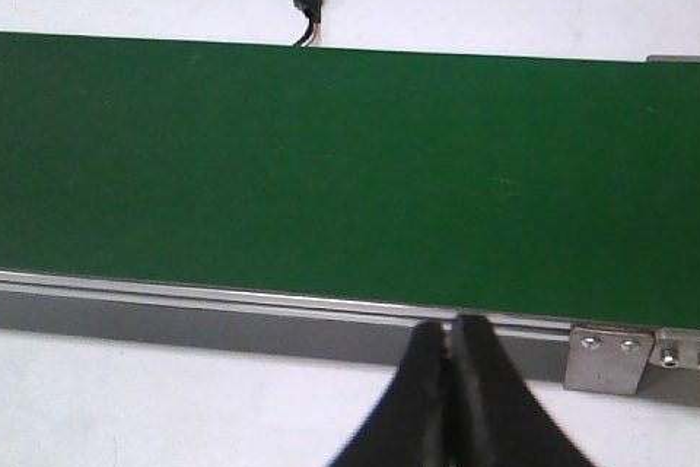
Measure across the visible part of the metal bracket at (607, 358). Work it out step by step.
Actual span ≈ 3.3 cm
Endpoints: (567, 354), (645, 363)
Span in pixels = √((645 - 567)² + (363 - 354)²) = 79 px
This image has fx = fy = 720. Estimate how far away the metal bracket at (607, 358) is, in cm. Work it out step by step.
Depth = focal length × actual span / span in pixels = 720 × 3.3 / 79 = 30.1 cm
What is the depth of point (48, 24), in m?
0.530
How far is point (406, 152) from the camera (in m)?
0.350
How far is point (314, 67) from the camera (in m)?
0.387
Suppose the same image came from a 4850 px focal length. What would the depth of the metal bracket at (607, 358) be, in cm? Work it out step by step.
Depth = focal length × actual span / span in pixels = 4850 × 3.3 / 79 = 202.6 cm
